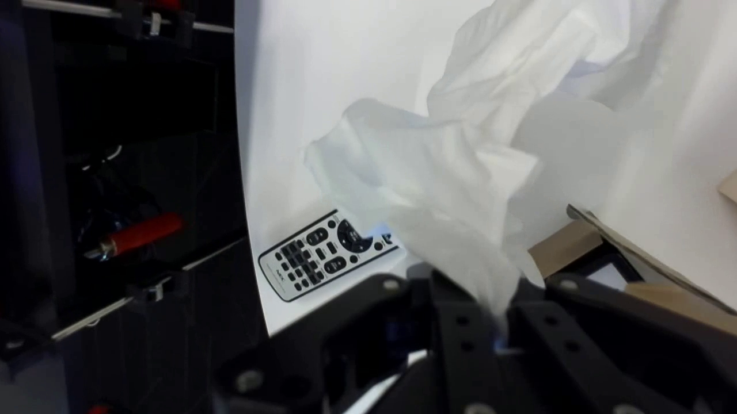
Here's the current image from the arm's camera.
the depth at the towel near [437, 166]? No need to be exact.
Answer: 0.14 metres
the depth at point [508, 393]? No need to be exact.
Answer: 0.08 metres
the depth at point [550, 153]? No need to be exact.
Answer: 0.29 metres
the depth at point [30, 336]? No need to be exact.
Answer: 0.26 metres
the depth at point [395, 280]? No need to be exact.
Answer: 0.12 metres
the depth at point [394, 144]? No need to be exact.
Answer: 0.15 metres
